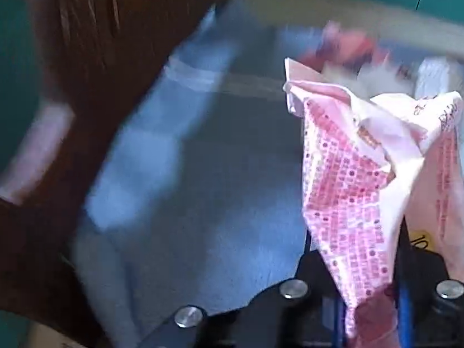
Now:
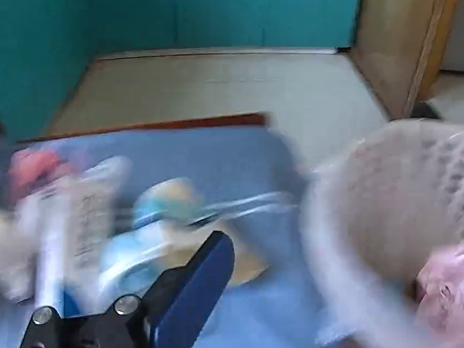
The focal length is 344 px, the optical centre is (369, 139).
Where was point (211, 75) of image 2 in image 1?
[363, 25]
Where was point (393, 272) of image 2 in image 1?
out of view
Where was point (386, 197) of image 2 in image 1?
out of view
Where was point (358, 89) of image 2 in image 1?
out of view
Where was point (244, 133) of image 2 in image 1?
out of view
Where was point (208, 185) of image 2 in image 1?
out of view
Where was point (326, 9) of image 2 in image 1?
out of view
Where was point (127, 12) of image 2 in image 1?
out of view
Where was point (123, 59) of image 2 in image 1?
out of view
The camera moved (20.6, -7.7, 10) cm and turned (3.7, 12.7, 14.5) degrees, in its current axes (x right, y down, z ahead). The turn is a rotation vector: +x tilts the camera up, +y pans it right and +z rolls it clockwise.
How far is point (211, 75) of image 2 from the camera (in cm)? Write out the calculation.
In image 1: (363, 25)
Lens distortion: too large to triangulate
Depth ≈ 129.2 cm
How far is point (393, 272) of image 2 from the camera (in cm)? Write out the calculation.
In image 1: out of view, so can't triangulate
Depth ≈ 40.5 cm
